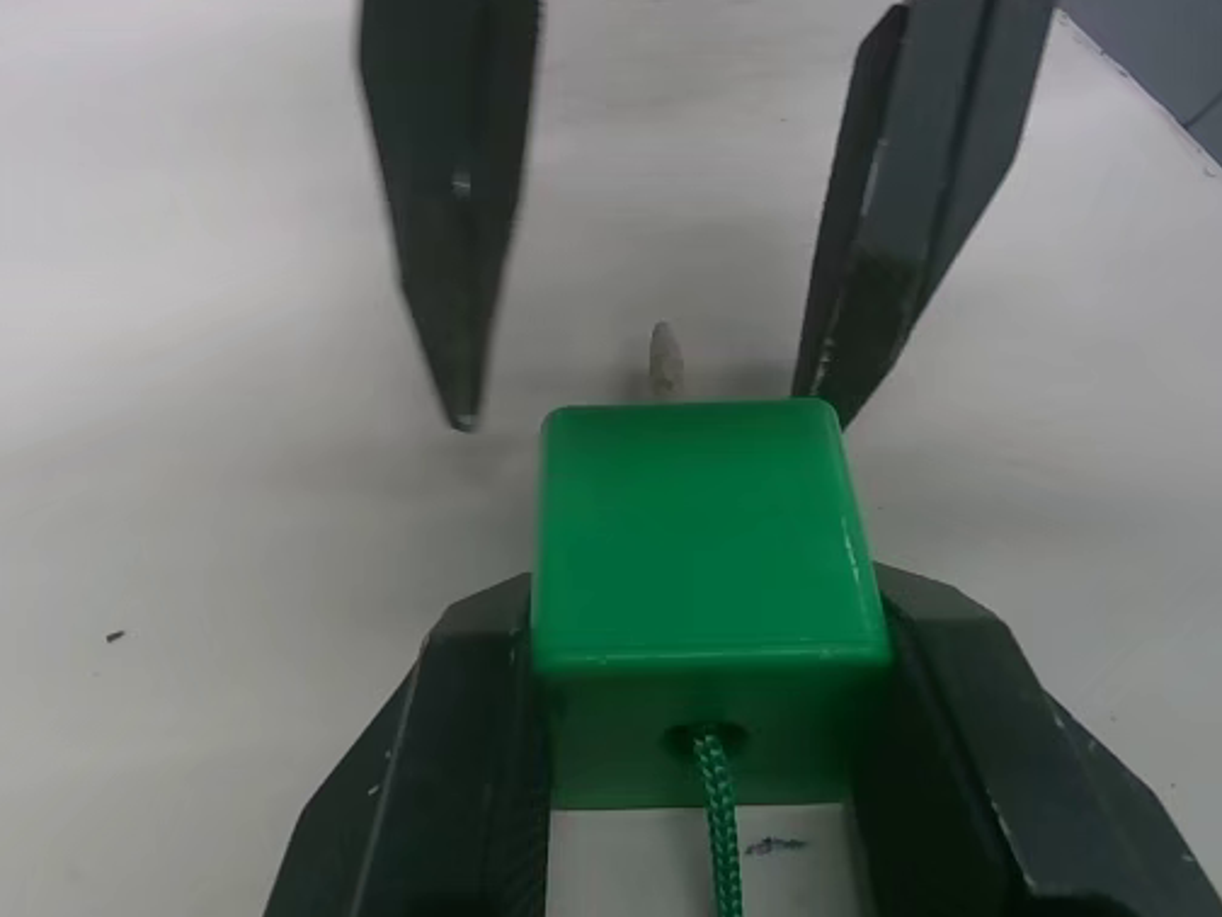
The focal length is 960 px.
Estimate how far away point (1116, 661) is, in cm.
10.2
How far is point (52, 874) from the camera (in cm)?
9.4
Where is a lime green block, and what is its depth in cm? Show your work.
Position in the image: (706, 583)
Edge pixels: (533, 609), (877, 598)
Size in the image = sqrt((877 - 533)^2 + (609 - 598)^2) = 344 px
True size ≈ 2.7 cm
Depth = focal length * true size / size in the image = 960 * 2.7 / 344 = 7.5 cm
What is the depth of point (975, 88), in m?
0.090
